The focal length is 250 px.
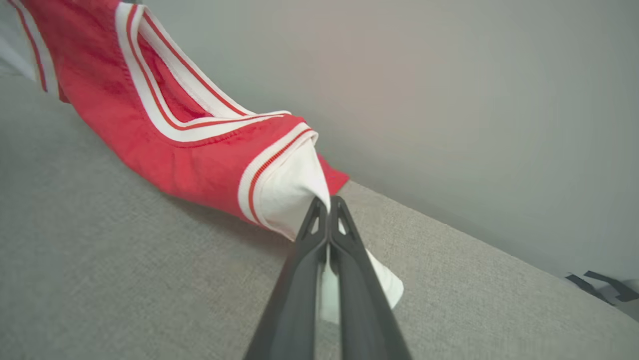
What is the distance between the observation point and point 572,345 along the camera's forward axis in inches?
8.06

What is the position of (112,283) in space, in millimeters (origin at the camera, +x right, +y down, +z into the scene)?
(-157, 79, 179)

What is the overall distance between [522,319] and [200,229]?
30.2cm

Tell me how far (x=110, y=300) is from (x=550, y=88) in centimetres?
48.0

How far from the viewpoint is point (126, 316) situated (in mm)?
168

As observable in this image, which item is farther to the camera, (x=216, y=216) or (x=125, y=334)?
(x=216, y=216)

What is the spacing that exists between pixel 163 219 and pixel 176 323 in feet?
0.30

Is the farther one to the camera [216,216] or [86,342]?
[216,216]

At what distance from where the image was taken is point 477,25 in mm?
272

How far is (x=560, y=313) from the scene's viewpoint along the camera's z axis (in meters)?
0.22

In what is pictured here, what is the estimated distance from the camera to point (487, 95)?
0.970 feet

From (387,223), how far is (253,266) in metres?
0.14

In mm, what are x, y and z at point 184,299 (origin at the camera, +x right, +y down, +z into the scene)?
(-101, 90, 181)

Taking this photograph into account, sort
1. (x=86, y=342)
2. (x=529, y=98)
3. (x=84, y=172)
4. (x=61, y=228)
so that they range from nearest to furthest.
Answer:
(x=86, y=342)
(x=61, y=228)
(x=84, y=172)
(x=529, y=98)

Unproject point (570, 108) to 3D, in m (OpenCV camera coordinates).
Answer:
(0.303, -0.086, 0.281)

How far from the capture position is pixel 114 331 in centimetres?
16.2

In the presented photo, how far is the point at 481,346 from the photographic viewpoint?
0.633ft

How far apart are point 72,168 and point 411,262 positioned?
351 mm

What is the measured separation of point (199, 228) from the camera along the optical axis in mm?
218

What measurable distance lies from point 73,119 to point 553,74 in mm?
570

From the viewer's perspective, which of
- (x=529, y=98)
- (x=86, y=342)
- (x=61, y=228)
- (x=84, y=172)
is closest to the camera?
(x=86, y=342)

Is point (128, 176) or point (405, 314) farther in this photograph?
point (128, 176)

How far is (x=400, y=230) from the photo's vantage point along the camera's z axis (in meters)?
0.26
